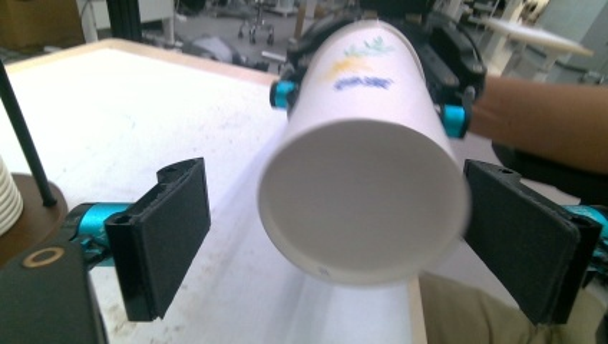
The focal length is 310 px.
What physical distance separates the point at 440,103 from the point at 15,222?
0.28 metres

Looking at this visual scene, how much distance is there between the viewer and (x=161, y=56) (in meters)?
0.56

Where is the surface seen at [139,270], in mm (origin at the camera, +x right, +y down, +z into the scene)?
(-36, 21, 67)

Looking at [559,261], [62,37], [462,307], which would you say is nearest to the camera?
[559,261]

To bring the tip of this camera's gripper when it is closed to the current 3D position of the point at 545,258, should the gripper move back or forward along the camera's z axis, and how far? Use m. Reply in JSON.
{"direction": "back", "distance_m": 0.050}

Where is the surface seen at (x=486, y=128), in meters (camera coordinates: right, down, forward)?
(0.181, -0.043, 0.306)

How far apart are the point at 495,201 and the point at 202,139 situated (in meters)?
0.32

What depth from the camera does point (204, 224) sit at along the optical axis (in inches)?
3.93

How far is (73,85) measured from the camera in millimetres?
406

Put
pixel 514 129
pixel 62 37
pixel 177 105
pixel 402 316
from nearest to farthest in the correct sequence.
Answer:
pixel 402 316 < pixel 514 129 < pixel 177 105 < pixel 62 37

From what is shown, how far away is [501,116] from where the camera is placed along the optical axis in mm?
294

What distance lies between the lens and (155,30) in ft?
8.53

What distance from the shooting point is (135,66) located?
49.1cm

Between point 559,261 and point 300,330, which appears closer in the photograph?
point 559,261

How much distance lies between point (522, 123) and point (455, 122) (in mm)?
192

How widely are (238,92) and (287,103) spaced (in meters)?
0.33

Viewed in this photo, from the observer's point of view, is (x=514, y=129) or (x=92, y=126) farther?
(x=92, y=126)

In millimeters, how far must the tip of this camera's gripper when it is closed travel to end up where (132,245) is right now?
67

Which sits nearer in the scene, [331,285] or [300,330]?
[300,330]

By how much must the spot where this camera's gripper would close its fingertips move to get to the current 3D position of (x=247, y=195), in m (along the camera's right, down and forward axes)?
(-0.062, 0.015, 0.175)

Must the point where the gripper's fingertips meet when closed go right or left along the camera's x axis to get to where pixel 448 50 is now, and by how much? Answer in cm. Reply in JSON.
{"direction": "right", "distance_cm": 7.9}

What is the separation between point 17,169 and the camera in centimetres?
26.4

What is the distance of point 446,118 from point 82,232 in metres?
0.15

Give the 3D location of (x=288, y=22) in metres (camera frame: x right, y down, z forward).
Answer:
(-0.210, -2.063, 4.271)

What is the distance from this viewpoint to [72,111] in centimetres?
35.4

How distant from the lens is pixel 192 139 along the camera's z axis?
0.35m

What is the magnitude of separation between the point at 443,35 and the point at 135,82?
0.42 meters
